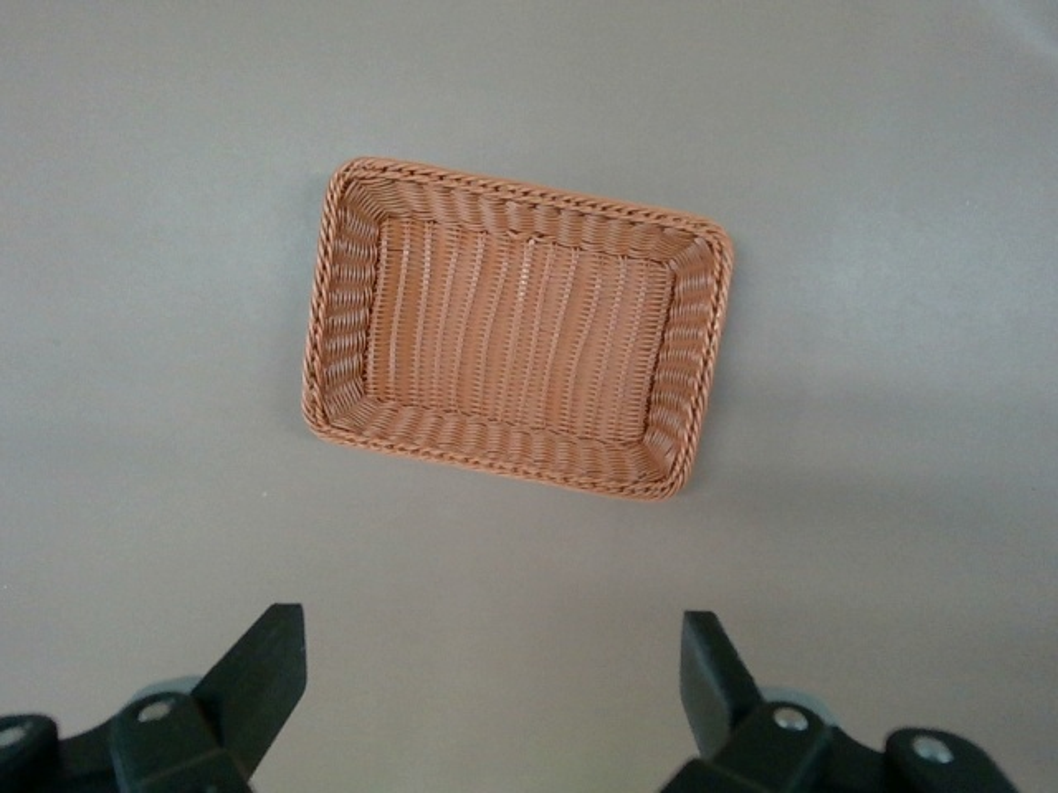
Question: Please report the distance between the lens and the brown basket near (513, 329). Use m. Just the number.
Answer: 0.601

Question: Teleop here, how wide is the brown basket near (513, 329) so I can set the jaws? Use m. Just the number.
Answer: 0.243

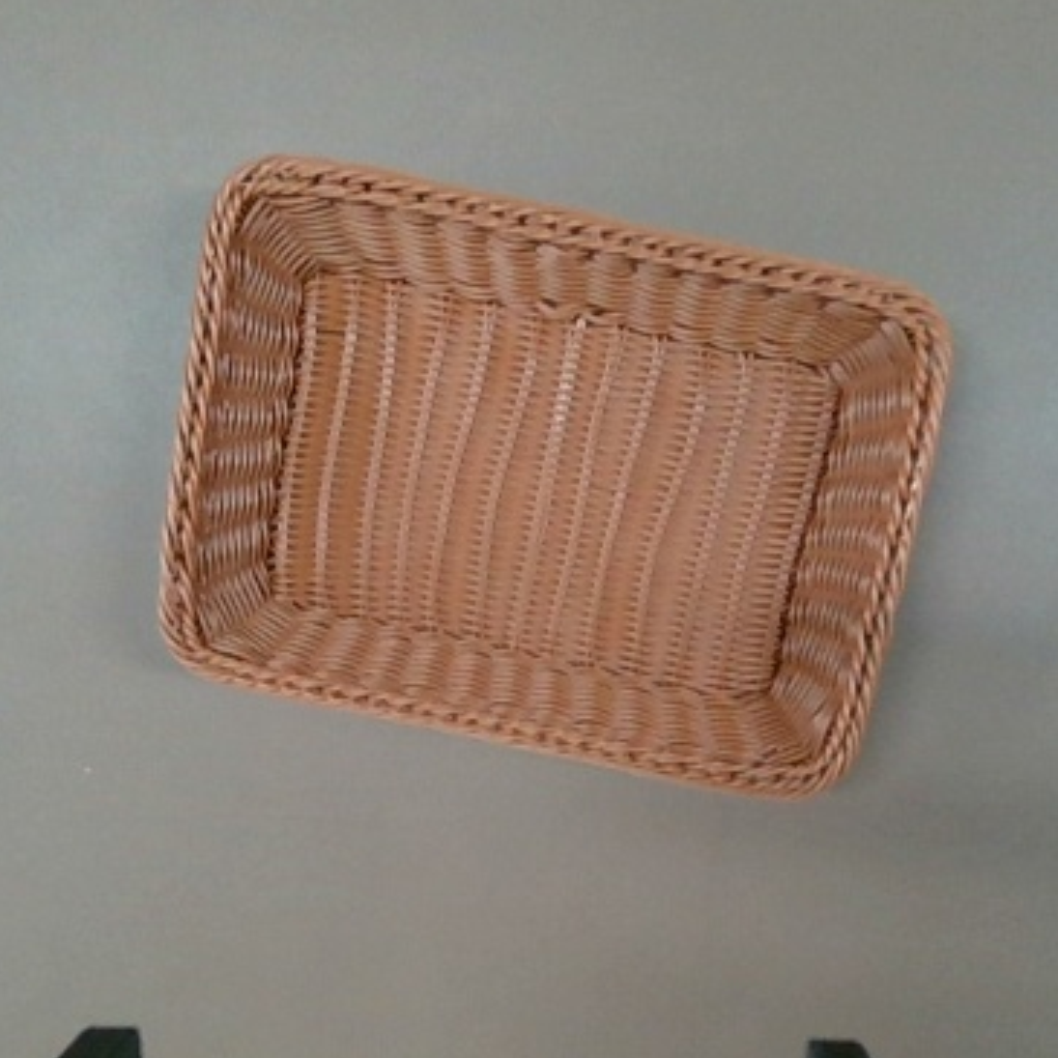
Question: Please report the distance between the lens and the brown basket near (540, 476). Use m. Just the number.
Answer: 0.580

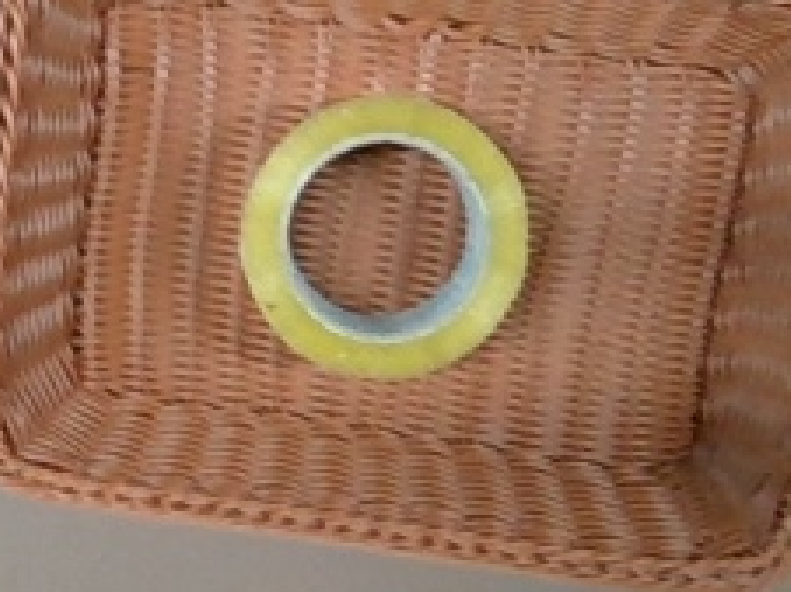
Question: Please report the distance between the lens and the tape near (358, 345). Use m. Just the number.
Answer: 0.539

